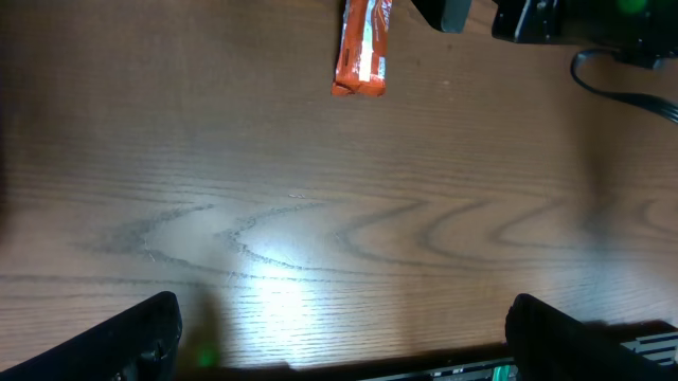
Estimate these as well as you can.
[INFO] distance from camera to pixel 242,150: 12.8 in
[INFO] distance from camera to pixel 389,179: 14.5 in
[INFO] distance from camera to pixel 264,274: 14.2 in
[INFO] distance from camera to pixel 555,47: 14.9 in
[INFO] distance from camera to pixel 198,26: 11.5 in
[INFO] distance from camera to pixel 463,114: 14.6 in
